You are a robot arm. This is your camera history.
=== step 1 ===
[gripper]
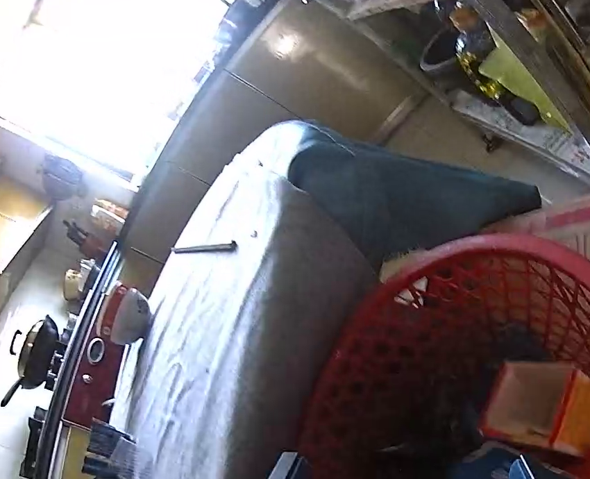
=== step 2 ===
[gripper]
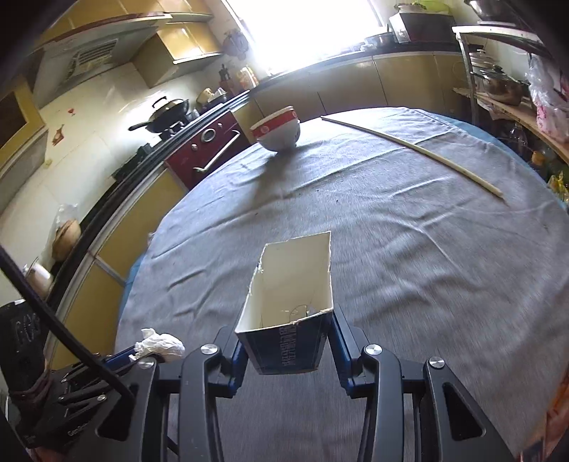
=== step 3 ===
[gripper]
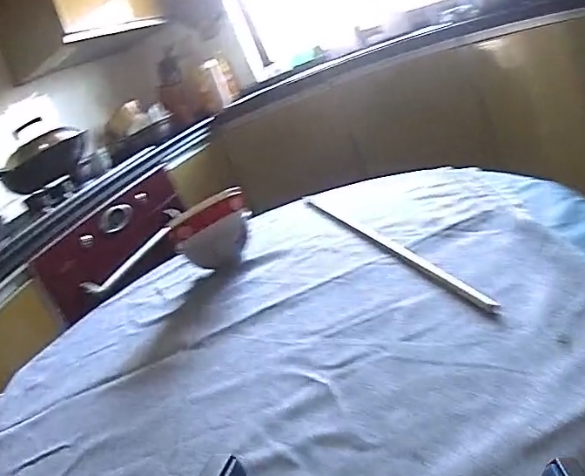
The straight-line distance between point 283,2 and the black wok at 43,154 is 126.7 cm.
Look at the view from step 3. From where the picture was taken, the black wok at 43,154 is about 139.4 cm away.
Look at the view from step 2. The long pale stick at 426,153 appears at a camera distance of 28.1 cm.
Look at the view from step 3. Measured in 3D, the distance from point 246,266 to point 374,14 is 157.7 cm.
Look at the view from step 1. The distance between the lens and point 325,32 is 150.2 cm.
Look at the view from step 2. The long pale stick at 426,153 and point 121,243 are 77.4 cm apart.
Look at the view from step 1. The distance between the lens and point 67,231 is 220.6 cm.
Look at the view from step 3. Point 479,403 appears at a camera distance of 30.7 cm.
